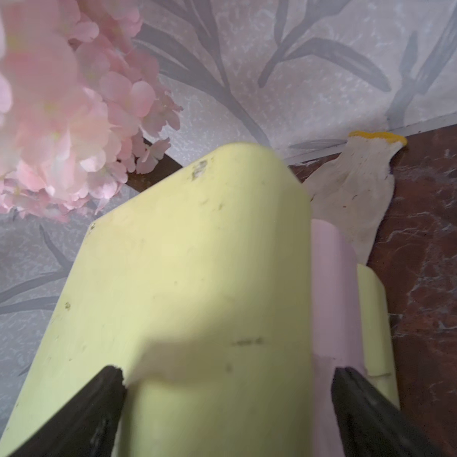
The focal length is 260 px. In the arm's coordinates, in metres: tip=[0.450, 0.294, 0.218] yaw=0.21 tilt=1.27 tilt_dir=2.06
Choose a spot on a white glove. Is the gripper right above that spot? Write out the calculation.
White glove: at (356, 186)
Where the gripper would land: (228, 377)
Offset right in the picture ≈ 0.048 m
Offset up in the picture ≈ 0.234 m
Picture right, in the arm's axes = (cos(yaw), sin(yaw)) = (cos(0.21), sin(0.21)) = (0.978, 0.208)
Picture up, in the arm's axes = (-sin(yaw), cos(yaw)) = (-0.208, 0.978)
Move = offset right * picture right + offset up * picture up = 0.048 * (0.978, 0.208) + 0.234 * (-0.208, 0.978) = (-0.002, 0.239) m
New position = tip + move = (0.450, 0.294) + (-0.002, 0.239) = (0.448, 0.533) m
Length of the move = sqrt((-0.002)^2 + 0.239^2) = 0.239 m
Lined up (within 0.02 m)? 0.239 >= 0.02, so no
